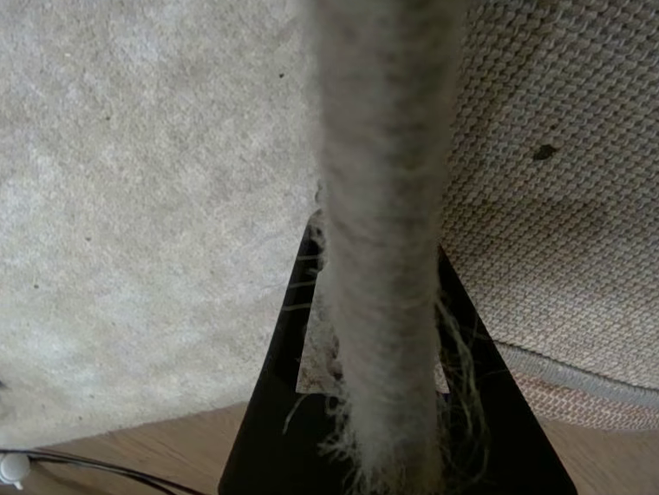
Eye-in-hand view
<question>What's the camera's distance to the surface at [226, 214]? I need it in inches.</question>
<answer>12.3 inches.</answer>
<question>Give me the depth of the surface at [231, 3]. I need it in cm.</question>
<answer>22.1 centimeters.</answer>
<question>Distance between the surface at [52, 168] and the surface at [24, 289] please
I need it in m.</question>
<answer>0.148 meters.</answer>
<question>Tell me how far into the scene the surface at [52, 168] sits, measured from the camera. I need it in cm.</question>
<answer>30.7 centimeters.</answer>
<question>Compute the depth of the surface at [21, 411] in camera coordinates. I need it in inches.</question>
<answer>23.8 inches.</answer>
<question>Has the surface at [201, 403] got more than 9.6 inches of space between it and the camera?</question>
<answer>Yes.</answer>
